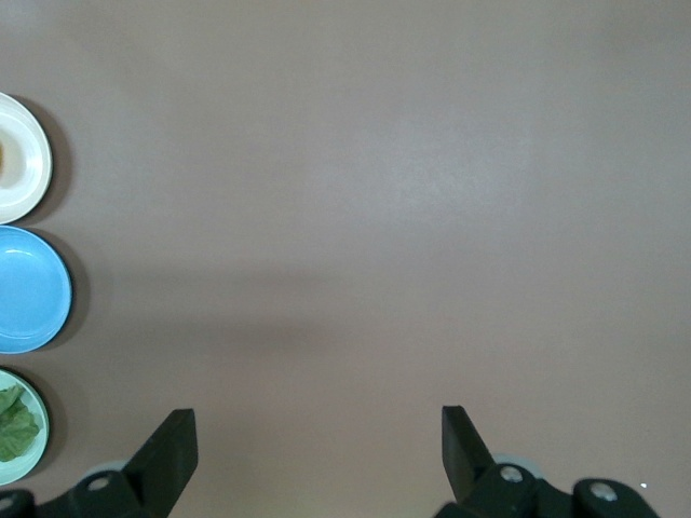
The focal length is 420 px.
camera to point (85,173) distance pls
[1] 2577 mm
[2] 5185 mm
[3] 637 mm
[4] 1281 mm
=> [3] 637 mm
Are the camera and the blue plate at (34,289) separated by more than 1000 mm?
[1] No
[2] Yes
=> [1] No
If you measured straight from point (27,23) to the blue plate at (34,289) with a ruler, what would you get?
[1] 399 mm
[2] 193 mm
[3] 824 mm
=> [1] 399 mm
Does point (38,192) lie beyond 1000 mm of the camera?
[1] Yes
[2] No
=> [2] No
